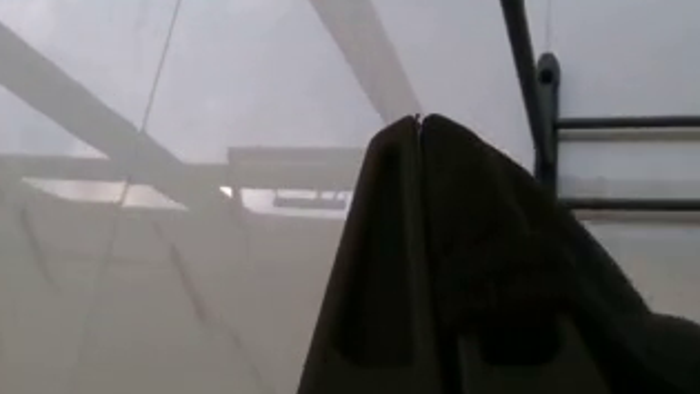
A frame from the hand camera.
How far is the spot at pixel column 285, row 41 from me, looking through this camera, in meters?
The spot at pixel column 285, row 41 sits about 1.394 m away.
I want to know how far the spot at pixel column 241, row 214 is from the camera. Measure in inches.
The spot at pixel column 241, row 214 sits about 53.0 in away.
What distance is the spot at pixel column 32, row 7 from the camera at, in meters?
1.613 m from the camera.
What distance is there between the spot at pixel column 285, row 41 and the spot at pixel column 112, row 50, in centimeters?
I get 39.2 cm.
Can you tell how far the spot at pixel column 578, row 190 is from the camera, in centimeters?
The camera is 117.4 cm from the spot at pixel column 578, row 190.
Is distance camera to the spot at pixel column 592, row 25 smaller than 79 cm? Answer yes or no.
no
